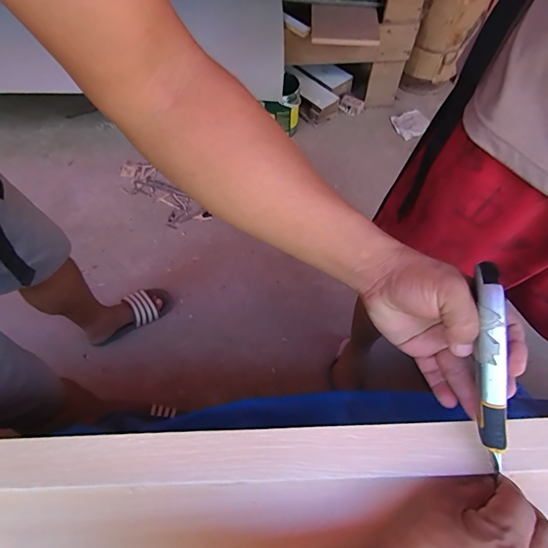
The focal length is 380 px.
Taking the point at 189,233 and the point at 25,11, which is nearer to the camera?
the point at 25,11

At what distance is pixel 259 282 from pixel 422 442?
93.4 cm

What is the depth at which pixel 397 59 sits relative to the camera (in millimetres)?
1455

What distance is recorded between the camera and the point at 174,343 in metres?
1.116

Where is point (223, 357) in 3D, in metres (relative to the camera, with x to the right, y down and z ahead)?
(-0.148, 0.245, 1.101)

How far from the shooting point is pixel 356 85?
1642 millimetres

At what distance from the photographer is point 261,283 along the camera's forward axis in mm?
1206

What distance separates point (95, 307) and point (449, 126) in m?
0.936

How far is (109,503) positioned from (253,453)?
0.124 metres

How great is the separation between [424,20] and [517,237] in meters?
1.417

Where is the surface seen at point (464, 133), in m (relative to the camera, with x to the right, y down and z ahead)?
(0.185, -0.136, 0.365)

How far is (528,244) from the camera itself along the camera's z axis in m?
0.428

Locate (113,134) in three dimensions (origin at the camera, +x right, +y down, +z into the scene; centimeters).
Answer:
(-65.2, -56.8, 152.9)

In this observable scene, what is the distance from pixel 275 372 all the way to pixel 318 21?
3.935 ft

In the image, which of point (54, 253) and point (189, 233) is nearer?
point (54, 253)

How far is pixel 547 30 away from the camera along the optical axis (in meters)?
0.300

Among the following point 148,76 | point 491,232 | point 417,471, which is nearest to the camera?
point 148,76

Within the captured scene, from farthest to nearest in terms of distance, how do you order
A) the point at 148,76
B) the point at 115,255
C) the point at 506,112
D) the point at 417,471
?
the point at 115,255 → the point at 506,112 → the point at 417,471 → the point at 148,76

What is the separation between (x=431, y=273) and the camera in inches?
11.39

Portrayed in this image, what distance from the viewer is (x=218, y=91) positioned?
0.277m

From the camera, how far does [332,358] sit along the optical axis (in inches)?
42.36

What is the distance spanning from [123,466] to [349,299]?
0.889m
